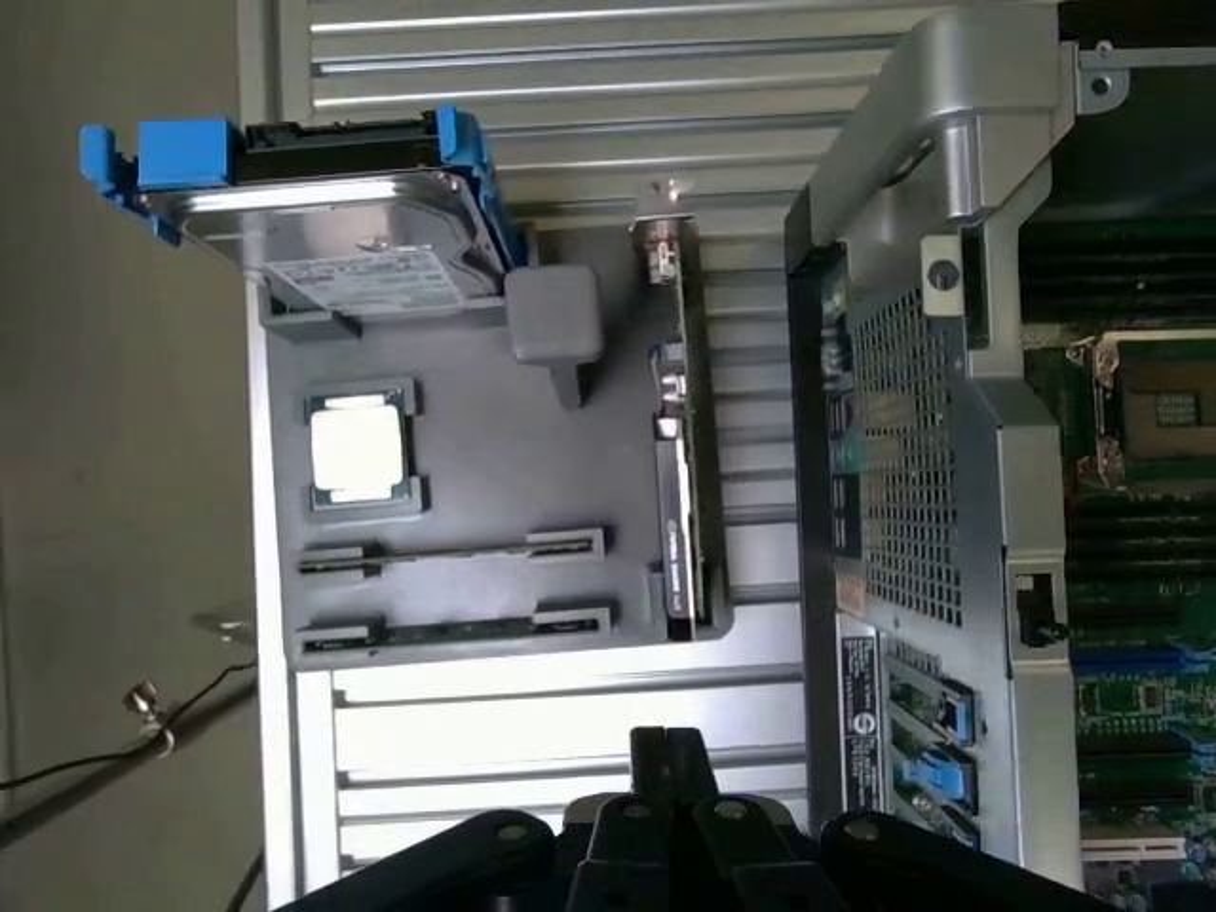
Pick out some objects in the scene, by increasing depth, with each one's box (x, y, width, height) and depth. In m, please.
hard drive: [80, 106, 446, 215]; 0.244 m
silver computer case: [787, 6, 292, 878]; 0.263 m
green motherboard: [1026, 331, 190, 579]; 0.352 m
CPU processor: [304, 380, 122, 139]; 0.353 m
gray plastic tray: [268, 228, 406, 439]; 0.365 m

